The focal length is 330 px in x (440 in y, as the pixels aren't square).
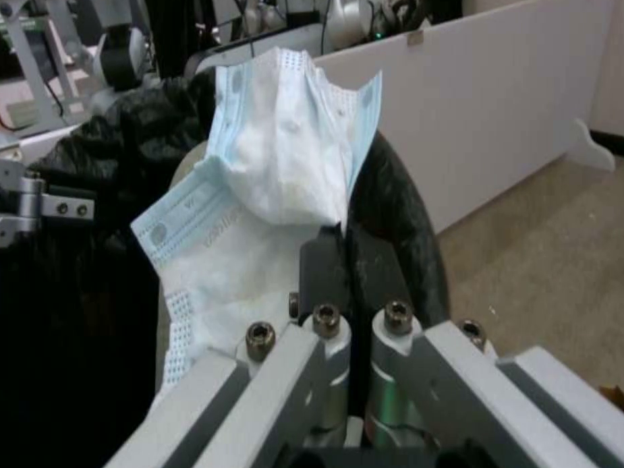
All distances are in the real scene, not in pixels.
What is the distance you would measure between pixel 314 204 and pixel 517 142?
1.062 metres

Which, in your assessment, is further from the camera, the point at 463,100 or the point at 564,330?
the point at 463,100

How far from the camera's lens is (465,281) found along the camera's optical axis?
78.4 centimetres

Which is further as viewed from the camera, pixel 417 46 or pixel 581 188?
pixel 581 188

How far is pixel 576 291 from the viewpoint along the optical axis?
718 mm

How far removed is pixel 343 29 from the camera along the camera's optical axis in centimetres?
104.2

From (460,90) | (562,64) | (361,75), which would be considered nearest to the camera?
(361,75)

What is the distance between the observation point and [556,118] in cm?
105.4

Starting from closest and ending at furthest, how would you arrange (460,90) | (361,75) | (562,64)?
(361,75), (460,90), (562,64)

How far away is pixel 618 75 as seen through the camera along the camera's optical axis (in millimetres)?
1086

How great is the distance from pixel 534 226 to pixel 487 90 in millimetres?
313

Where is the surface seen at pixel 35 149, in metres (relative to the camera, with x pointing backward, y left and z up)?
(-0.417, 0.355, 0.082)

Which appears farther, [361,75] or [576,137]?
[576,137]

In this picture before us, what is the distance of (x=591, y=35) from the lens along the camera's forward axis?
1.022 m

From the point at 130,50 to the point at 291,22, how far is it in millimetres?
942

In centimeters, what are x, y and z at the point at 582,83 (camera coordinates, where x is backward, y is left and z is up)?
(-107.4, -88.7, 37.1)

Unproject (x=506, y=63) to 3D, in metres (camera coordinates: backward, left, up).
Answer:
(-0.857, -0.509, 0.336)

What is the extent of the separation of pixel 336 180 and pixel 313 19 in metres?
1.165

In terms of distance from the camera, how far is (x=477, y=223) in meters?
0.942

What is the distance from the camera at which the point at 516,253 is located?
2.718ft

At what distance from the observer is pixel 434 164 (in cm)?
82.1

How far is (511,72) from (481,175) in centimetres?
21.4

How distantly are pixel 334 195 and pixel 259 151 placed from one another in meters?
0.037
